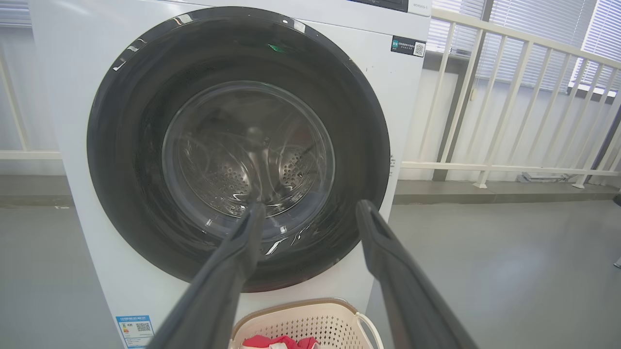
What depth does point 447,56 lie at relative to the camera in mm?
1411

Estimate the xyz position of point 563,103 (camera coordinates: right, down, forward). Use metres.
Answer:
(1.835, -0.624, 1.642)

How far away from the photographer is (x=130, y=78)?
319mm

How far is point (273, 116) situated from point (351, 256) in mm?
367

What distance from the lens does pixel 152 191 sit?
406 millimetres

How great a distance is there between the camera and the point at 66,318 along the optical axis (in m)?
0.627

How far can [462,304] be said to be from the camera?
31.99 inches

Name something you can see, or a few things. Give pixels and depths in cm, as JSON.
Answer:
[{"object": "white railing", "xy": [510, 96], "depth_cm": 153.1}, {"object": "basket", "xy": [310, 320], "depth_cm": 59.8}, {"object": "door", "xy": [145, 121], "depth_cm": 35.8}]

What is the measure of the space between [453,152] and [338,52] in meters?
1.692

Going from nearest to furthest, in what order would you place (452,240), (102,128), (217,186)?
1. (102,128)
2. (217,186)
3. (452,240)

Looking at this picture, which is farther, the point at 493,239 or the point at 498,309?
the point at 493,239

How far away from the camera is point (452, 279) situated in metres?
0.926

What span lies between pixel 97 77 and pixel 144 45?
108 mm

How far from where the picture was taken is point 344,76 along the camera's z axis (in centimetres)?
36.1

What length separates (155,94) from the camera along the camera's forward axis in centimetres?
34.3

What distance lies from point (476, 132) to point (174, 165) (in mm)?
1865

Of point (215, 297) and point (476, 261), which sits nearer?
point (215, 297)

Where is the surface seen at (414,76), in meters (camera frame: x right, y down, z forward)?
(0.191, -0.211, 0.440)
